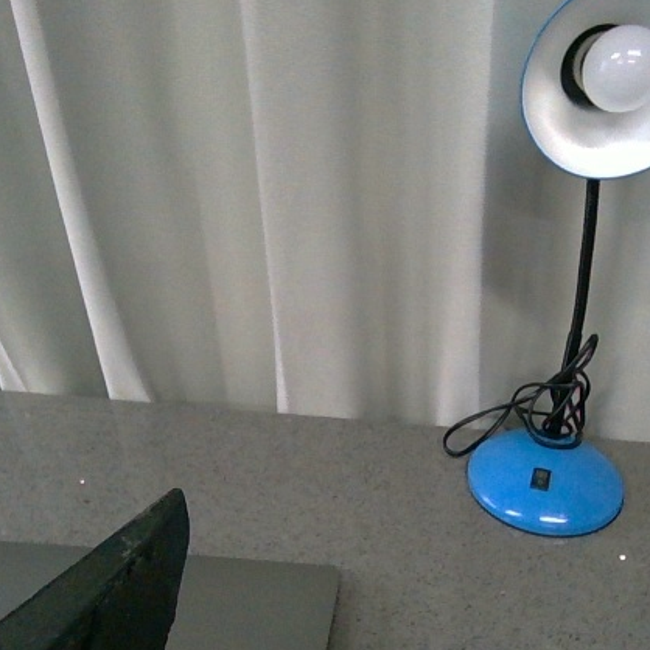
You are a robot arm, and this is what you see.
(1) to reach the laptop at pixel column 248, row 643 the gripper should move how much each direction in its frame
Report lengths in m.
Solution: 0.096 meters to the left, then 0.291 meters down, then 0.185 meters forward
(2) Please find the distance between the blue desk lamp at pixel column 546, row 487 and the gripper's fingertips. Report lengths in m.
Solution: 0.442 meters
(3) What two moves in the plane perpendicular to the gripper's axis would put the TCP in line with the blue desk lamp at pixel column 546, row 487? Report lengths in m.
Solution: 0.129 meters to the right, then 0.274 meters down
